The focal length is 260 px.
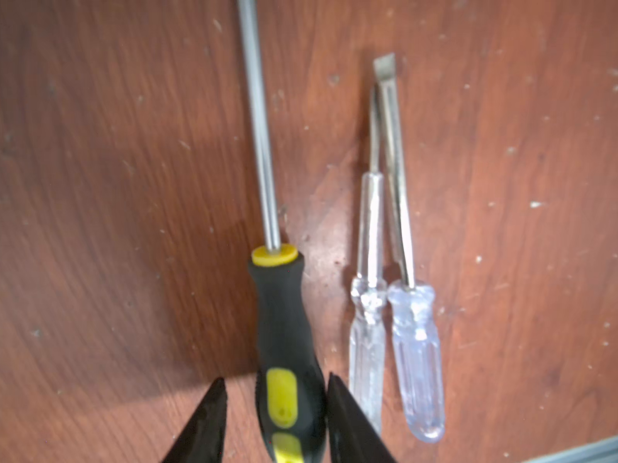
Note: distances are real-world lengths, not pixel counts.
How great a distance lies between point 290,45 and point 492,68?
0.07 metres

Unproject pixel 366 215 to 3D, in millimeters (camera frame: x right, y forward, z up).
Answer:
(20, 95, 5)

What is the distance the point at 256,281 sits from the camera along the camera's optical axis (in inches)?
3.16

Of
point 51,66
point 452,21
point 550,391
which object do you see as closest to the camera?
point 51,66

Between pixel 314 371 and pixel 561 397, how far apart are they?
0.541 feet

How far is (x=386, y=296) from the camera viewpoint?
10.6 cm

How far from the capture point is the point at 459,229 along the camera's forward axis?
0.353 feet

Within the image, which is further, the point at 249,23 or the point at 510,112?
the point at 510,112

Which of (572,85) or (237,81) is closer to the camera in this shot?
(237,81)

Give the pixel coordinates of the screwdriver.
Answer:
[285, 320]

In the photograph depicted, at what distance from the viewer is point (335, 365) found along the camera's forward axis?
4.44 inches

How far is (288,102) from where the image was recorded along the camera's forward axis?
3.08 inches

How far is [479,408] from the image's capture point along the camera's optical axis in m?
0.15

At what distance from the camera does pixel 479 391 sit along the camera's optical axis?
5.58 inches

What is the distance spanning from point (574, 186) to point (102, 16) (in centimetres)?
16.7

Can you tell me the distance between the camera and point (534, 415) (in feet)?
0.52

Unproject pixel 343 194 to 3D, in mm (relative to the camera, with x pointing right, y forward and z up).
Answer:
(11, 91, 12)

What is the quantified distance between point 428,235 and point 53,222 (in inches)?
4.97
